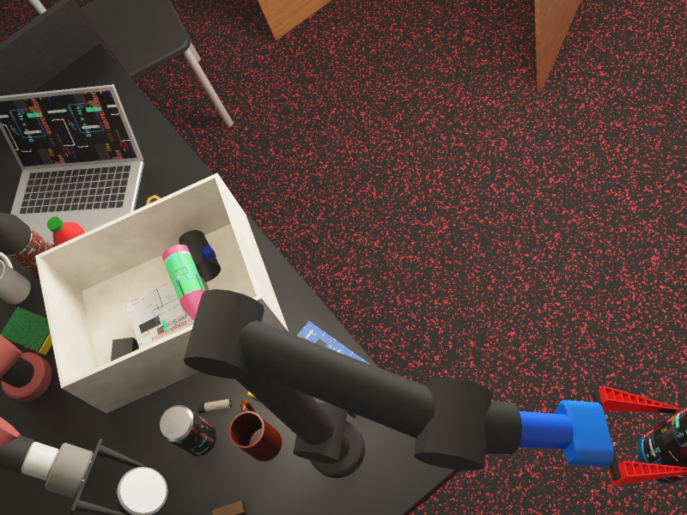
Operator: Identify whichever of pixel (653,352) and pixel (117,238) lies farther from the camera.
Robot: pixel (653,352)
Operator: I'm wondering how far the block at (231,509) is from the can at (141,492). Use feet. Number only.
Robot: 0.6
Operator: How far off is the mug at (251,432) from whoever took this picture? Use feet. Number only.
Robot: 4.9
